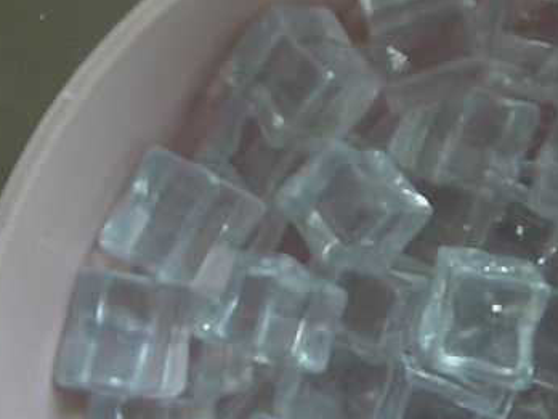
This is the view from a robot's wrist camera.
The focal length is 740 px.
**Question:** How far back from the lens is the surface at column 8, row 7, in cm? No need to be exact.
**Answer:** The camera is 23 centimetres from the surface at column 8, row 7.

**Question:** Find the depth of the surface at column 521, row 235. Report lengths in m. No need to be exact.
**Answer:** Roughly 0.17 metres from the viewpoint.

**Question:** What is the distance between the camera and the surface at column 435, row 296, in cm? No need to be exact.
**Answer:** I'd estimate 17 centimetres.

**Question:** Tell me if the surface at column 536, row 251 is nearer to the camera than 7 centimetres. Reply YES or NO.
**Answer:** NO

